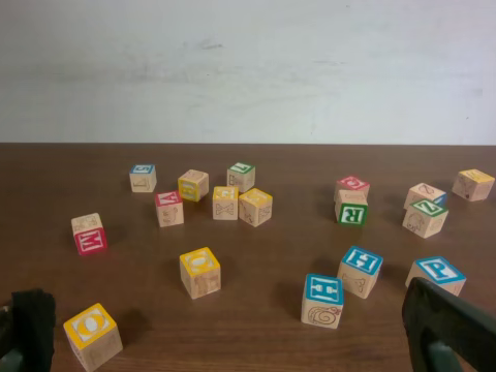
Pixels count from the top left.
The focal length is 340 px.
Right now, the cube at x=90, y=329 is 0.199 m from the gripper tips.
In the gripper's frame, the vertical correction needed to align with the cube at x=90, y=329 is 0.136 m down.
